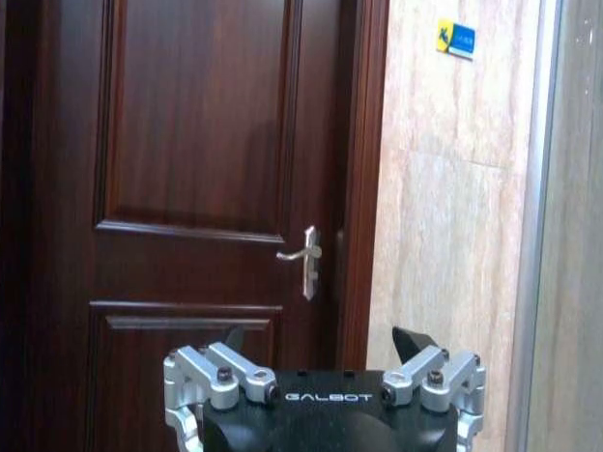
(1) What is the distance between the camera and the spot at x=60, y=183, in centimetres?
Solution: About 67.0 cm.
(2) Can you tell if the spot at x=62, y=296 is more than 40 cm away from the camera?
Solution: Yes.
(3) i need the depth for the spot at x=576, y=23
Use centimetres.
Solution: I'd say 89.1 cm.
